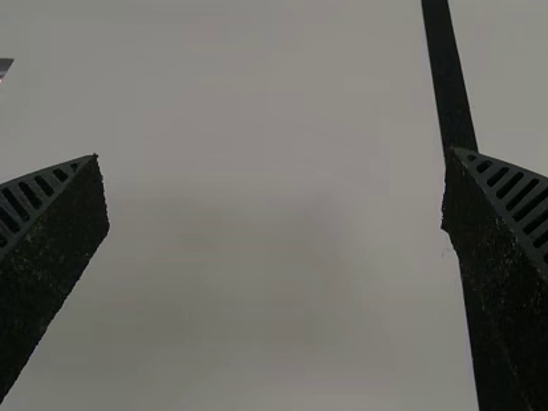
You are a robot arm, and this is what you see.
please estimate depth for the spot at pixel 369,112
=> 0.378 m.
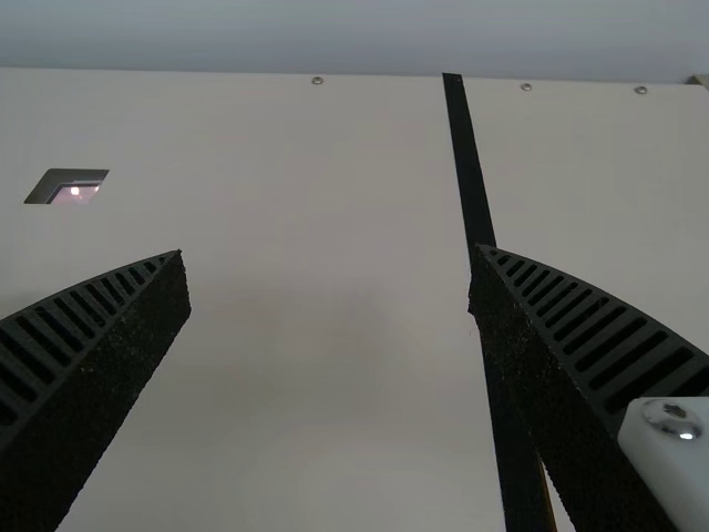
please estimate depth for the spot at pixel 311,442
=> 0.264 m.
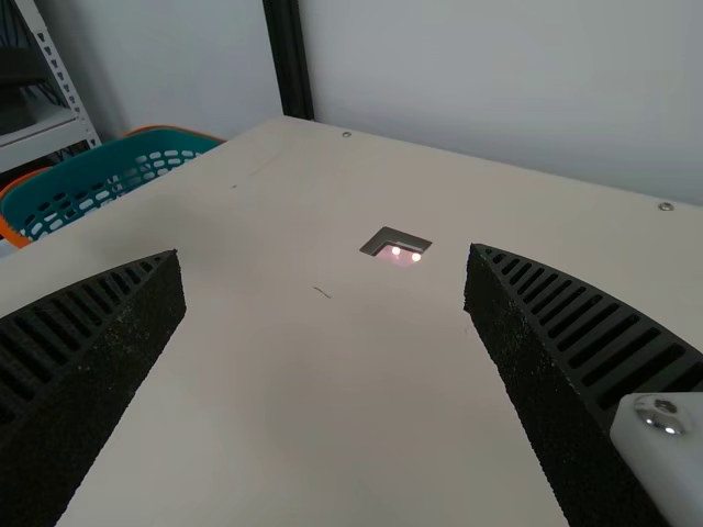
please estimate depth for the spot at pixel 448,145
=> 0.663 m.
